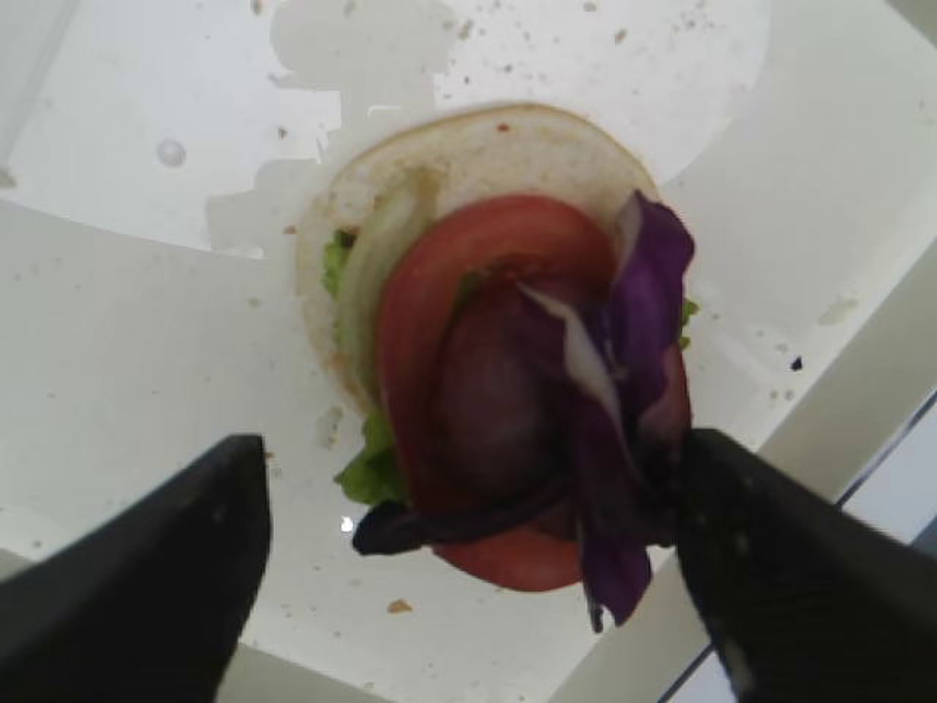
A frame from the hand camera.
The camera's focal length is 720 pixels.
**Question:** Distance and direction, both horizontal and vertical, from the gripper's aim to the bright-red tomato slice located at (x=469, y=293) in inches?
**Answer:** 0.0 inches to the left; 0.8 inches up.

**Question:** Would moving the gripper 1 inch in its pointing direction leave it still before the bright-red tomato slice located at (x=469, y=293)? (Y/N)
**Answer:** Y.

